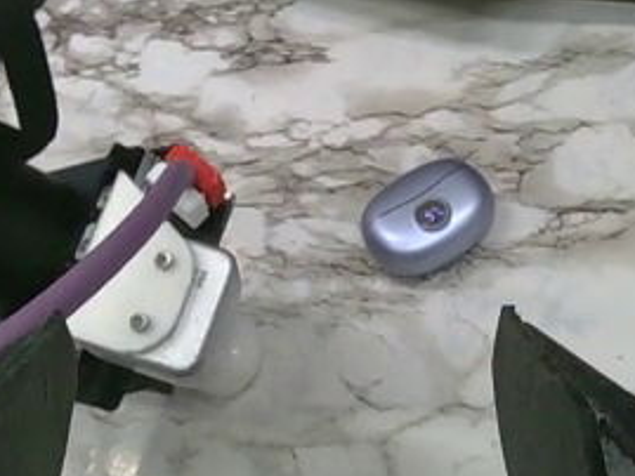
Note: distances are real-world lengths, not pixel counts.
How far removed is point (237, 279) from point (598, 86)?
0.256m

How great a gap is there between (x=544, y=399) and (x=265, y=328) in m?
0.336

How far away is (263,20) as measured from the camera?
557mm

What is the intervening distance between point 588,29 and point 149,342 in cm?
31.5

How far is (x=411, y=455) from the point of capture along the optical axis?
0.396 meters

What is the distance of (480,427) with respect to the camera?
394mm

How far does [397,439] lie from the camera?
402mm

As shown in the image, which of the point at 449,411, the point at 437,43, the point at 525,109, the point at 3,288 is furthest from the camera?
the point at 437,43

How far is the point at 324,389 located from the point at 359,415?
0.021 meters

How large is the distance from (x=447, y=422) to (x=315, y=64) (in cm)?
22.6

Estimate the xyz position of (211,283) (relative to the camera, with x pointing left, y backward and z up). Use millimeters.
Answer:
(32, -280, -14)

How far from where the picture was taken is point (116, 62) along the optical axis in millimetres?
574

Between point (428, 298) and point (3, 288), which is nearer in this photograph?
point (3, 288)

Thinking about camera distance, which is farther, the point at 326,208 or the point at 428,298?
the point at 326,208

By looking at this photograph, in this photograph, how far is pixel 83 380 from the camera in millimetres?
315

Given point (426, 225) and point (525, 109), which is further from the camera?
point (525, 109)

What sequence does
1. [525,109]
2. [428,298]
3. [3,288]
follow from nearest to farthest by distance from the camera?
[3,288], [428,298], [525,109]

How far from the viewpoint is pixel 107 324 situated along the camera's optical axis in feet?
0.908

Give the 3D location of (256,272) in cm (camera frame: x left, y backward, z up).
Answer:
(3.1, -46.6, -1.7)

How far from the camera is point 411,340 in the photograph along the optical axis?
423 mm

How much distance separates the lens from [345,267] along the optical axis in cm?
45.3

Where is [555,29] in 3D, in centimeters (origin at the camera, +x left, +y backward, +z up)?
(-12.6, -48.9, 11.1)

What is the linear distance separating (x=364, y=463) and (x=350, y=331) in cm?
6.4
